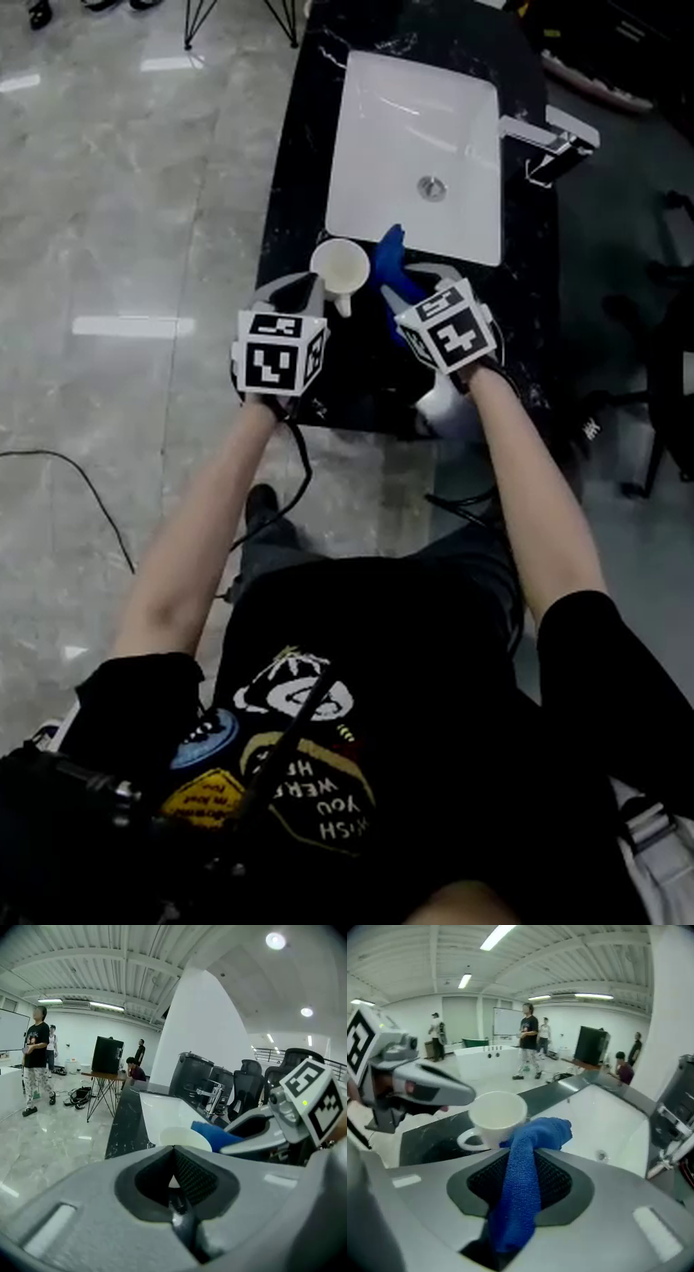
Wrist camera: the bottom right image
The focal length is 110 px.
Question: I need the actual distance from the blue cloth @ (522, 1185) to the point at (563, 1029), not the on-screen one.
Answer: 5.32m.

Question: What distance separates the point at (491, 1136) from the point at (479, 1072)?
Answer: 2.46m.

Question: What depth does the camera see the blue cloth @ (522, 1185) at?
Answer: 0.07m.

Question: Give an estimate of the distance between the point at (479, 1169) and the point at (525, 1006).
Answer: 2.34m.

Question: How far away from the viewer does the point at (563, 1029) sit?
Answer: 3.94m.

